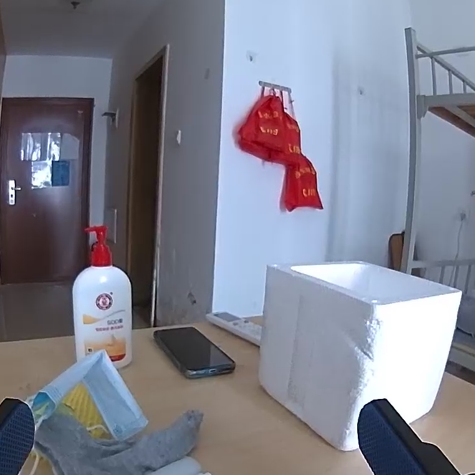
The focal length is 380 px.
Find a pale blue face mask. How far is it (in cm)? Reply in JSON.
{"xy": [100, 397], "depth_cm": 36.7}
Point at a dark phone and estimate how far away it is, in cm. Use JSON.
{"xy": [192, 351], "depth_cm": 57.1}
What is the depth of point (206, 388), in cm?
48.6
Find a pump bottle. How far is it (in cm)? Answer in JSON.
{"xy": [103, 317], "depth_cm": 49.6}
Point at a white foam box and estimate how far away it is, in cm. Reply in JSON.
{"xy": [355, 348], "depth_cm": 32.9}
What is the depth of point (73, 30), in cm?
285.1
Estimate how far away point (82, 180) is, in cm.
395.9
